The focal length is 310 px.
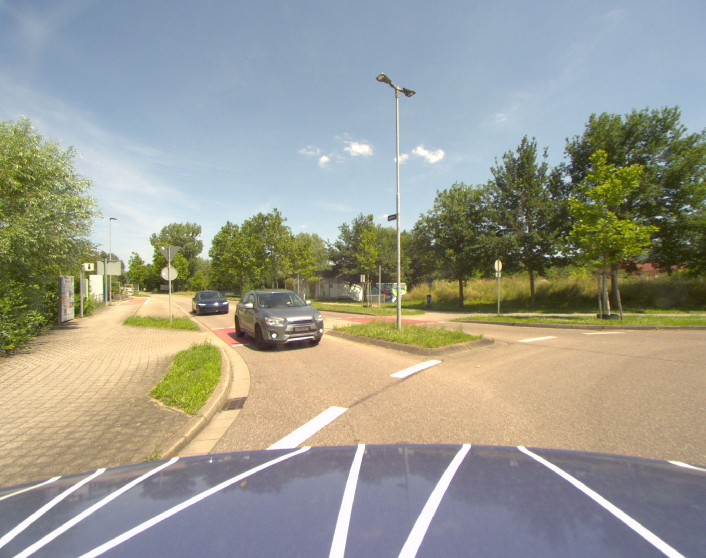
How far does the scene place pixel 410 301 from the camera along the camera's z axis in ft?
107

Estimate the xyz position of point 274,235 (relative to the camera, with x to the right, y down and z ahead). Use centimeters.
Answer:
(-973, -546, 3966)

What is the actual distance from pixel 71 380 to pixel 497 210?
23105 millimetres

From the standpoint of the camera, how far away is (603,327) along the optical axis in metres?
11.5

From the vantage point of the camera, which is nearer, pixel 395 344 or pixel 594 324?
pixel 395 344

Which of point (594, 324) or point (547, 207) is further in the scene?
point (547, 207)

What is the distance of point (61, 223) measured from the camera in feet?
35.2

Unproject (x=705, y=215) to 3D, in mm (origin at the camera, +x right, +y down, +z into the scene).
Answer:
(19767, -3554, 16935)

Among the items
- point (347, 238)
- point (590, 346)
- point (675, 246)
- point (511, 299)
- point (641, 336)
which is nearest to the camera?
point (590, 346)

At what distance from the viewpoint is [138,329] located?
13043mm

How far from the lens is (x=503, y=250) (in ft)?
68.6

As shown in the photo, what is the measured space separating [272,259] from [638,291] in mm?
36639

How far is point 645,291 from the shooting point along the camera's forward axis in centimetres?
2197

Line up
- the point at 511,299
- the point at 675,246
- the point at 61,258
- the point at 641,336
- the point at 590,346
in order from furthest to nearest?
1. the point at 511,299
2. the point at 675,246
3. the point at 61,258
4. the point at 641,336
5. the point at 590,346

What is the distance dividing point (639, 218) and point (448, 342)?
65.3ft

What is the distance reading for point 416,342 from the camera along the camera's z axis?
819 centimetres

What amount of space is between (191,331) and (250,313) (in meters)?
5.04

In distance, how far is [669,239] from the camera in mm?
17263

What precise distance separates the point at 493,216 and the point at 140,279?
8637 centimetres

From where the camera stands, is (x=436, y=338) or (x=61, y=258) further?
(x=61, y=258)

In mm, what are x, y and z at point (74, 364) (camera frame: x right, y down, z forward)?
(-6243, 1933, 7138)

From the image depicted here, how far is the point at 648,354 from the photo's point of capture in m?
7.19

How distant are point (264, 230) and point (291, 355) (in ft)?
112
